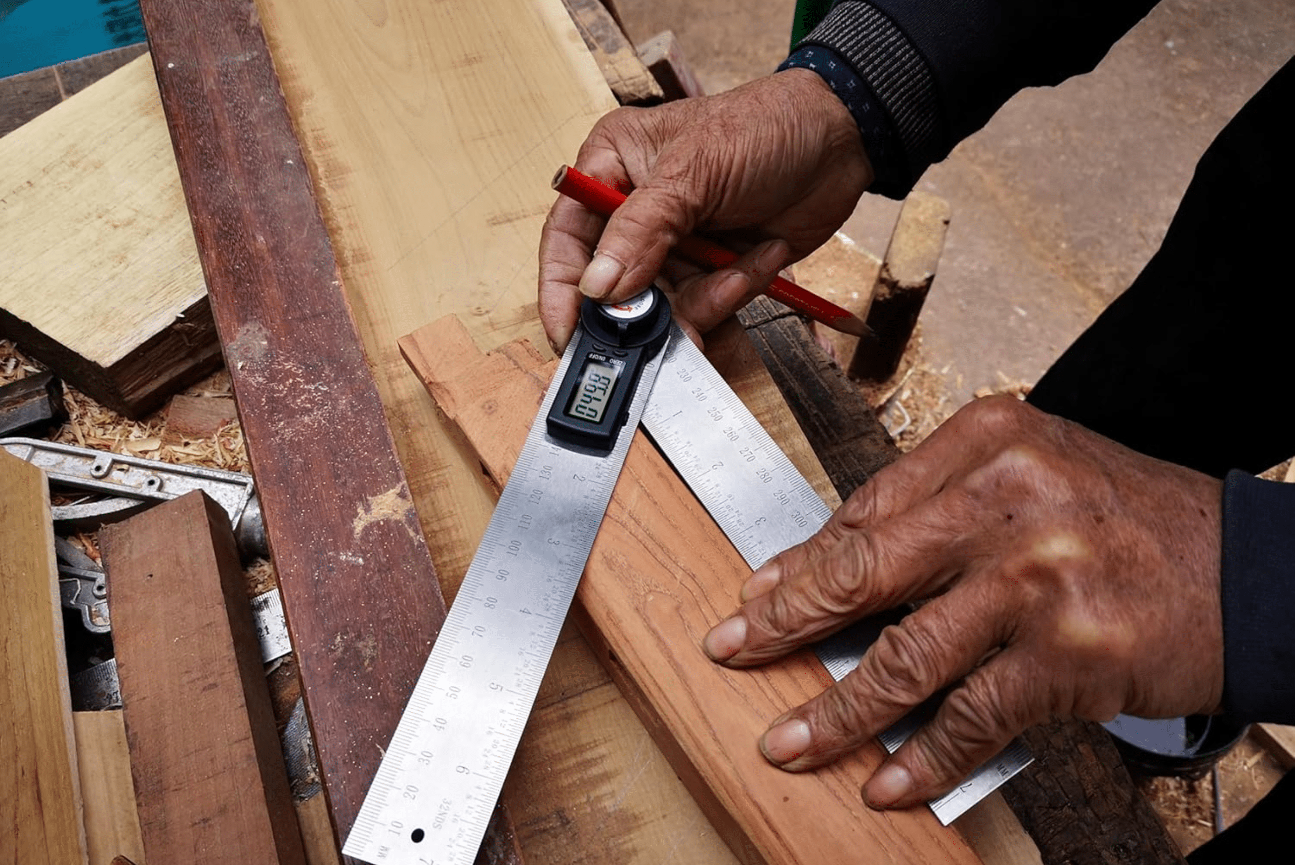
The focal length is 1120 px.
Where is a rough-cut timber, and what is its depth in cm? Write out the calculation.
Location: (902, 285)
Edges: (869, 379), (933, 196)
Apparent size = √((933 − 869)² + (379 − 196)²) = 194 px
Physical size ≈ 11.0 cm
Depth = focal length × physical size ÷ apparent size = 1120 × 11.0 ÷ 194 = 63.5 cm
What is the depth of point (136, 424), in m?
0.44
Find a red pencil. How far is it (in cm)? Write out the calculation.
Location: (708, 254)
Edges: (553, 176), (866, 332)
Apparent size = √((866 − 553)² + (332 − 176)²) = 350 px
Physical size ≈ 12.1 cm
Depth = focal length × physical size ÷ apparent size = 1120 × 12.1 ÷ 350 = 38.7 cm
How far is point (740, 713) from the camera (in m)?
0.30
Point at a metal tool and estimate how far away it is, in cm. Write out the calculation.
Location: (775, 520)
Edges: (662, 360), (977, 799)
Apparent size = √((977 − 662)² + (799 − 360)²) = 540 px
Physical size ≈ 16.2 cm
Depth = focal length × physical size ÷ apparent size = 1120 × 16.2 ÷ 540 = 33.6 cm
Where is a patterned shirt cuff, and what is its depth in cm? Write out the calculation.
Location: (863, 115)
Edges: (812, 45), (909, 189)
Apparent size = √((909 − 812)² + (189 − 45)²) = 174 px
Physical size ≈ 6.2 cm
Depth = focal length × physical size ÷ apparent size = 1120 × 6.2 ÷ 174 = 39.9 cm
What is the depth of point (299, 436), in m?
0.35
